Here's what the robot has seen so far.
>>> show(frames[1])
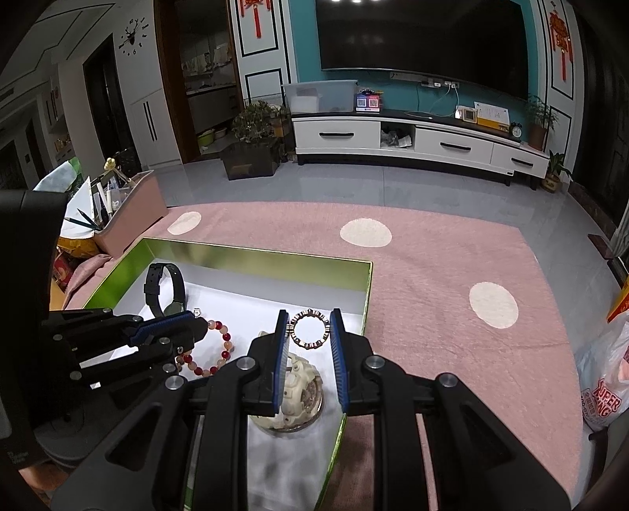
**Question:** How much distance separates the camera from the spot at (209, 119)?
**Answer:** 2697 millimeters.

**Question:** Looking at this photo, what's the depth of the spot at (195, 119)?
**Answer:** 2432 millimeters.

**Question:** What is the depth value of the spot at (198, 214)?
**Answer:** 431 millimeters.

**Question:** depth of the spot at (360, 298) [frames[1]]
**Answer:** 215 millimeters.

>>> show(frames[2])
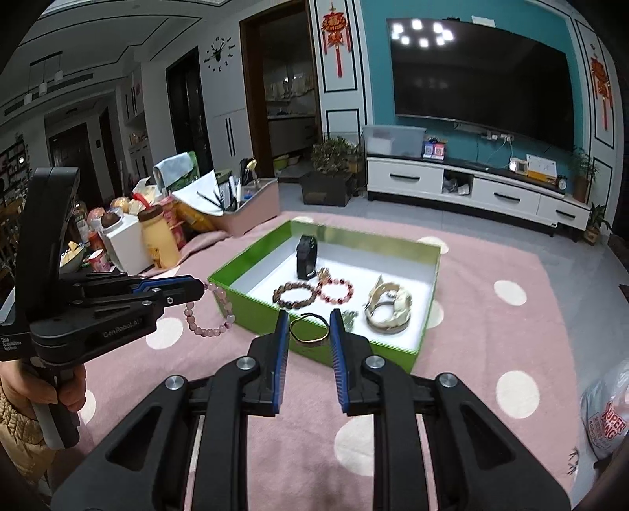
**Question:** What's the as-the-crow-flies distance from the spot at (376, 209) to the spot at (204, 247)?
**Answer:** 1504 millimeters.

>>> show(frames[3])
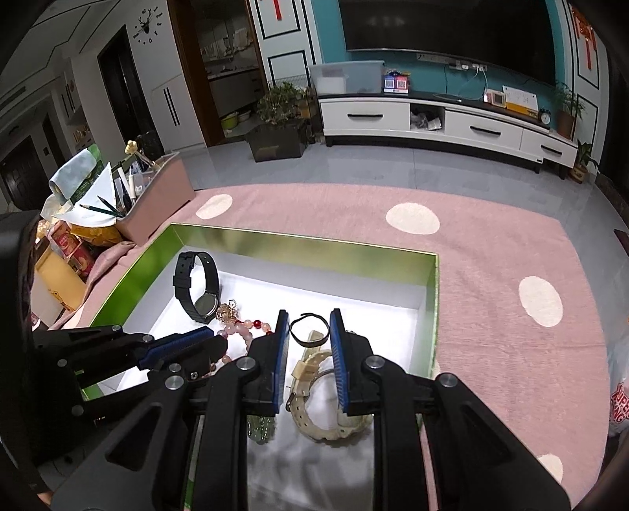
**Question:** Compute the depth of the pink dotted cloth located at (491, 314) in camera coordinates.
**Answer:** 182 millimeters.

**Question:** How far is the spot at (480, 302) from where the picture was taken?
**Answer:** 194 millimeters.

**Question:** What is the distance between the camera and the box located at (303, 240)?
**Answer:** 191 millimeters.

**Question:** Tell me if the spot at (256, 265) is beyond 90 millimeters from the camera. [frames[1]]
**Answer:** Yes.

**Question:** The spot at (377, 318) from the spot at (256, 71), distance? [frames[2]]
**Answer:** 3017 millimeters.

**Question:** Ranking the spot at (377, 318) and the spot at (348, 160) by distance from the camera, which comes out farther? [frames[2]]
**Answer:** The spot at (348, 160).

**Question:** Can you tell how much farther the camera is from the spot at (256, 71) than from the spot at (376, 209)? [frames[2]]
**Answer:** 391 millimeters.

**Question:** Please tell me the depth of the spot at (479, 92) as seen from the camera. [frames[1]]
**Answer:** 1194 millimeters.

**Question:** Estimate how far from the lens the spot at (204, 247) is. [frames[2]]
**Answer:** 543 millimeters.

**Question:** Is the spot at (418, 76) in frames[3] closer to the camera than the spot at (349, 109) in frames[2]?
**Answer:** Yes.

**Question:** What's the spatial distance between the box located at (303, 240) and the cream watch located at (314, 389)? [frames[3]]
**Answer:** 119 millimeters.

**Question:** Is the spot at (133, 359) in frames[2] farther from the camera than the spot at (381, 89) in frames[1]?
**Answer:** No.

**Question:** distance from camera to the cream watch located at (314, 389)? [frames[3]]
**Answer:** 170 millimeters.

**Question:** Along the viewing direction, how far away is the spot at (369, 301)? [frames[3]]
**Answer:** 217 millimeters.

